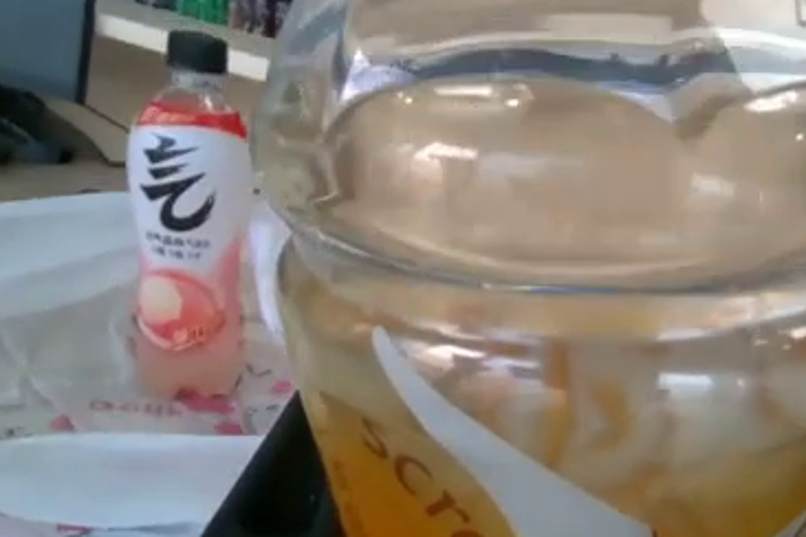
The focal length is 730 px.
Query: Is the breadth of the bottle at x=188, y=148 smaller than 8 cm?
1. No
2. Yes
Result: 2
Query: Need to know how long the bottle at x=188, y=148 is before moving on.
1. 20.3 cm
2. 33.8 cm
Result: 1
Query: What's the camera depth reading for the bottle at x=188, y=148?
1. 8.9 cm
2. 77.1 cm
3. 37.5 cm
4. 18.2 cm
Result: 3
